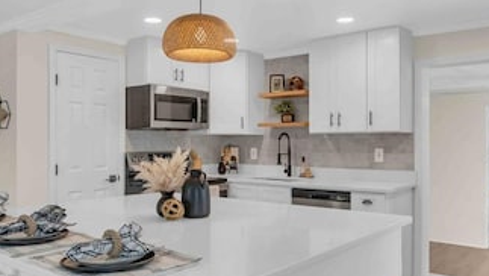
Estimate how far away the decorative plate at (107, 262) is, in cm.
136.7
